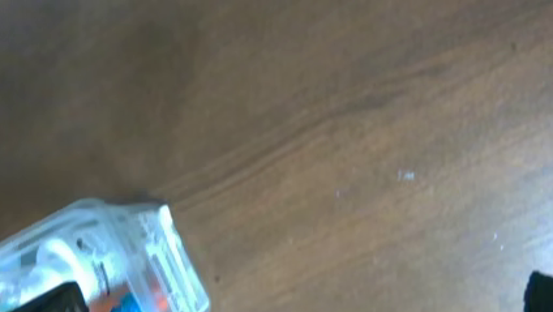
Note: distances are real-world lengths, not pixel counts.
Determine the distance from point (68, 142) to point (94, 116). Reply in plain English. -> Straight-line distance, point (68, 142) to point (94, 116): 3.6 cm.
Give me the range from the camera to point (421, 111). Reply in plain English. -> The z-distance from the camera to point (421, 111) is 32.7 cm.
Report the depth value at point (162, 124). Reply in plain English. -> The depth of point (162, 124) is 37.6 cm.
